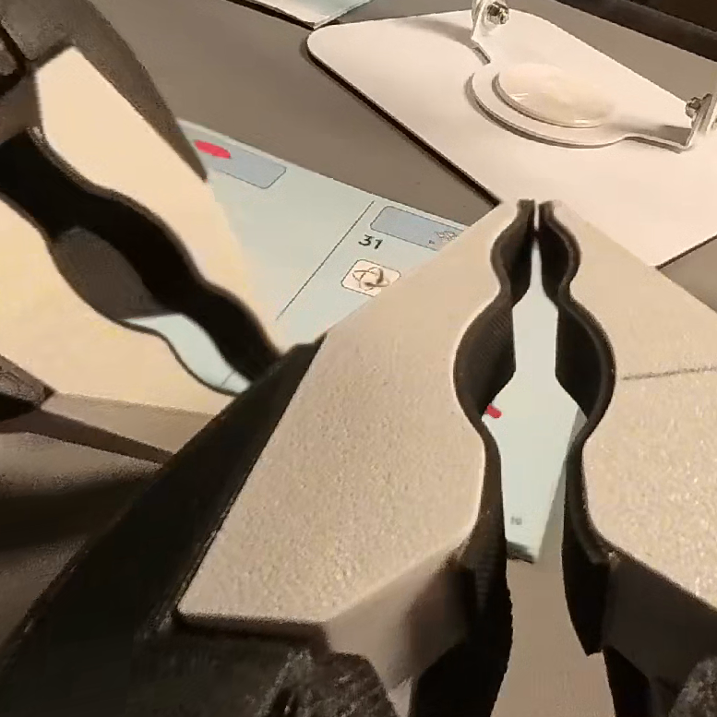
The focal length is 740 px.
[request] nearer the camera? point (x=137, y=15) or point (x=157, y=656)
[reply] point (x=157, y=656)
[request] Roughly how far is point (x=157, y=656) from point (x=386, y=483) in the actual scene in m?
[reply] 0.024 metres
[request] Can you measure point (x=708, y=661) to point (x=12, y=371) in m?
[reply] 0.125 metres
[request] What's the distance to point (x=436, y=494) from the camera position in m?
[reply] 0.079 metres
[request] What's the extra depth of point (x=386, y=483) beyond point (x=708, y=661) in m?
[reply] 0.022 metres
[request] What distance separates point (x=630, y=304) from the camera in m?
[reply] 0.098 metres
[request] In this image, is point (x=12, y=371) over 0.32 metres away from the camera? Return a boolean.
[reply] false
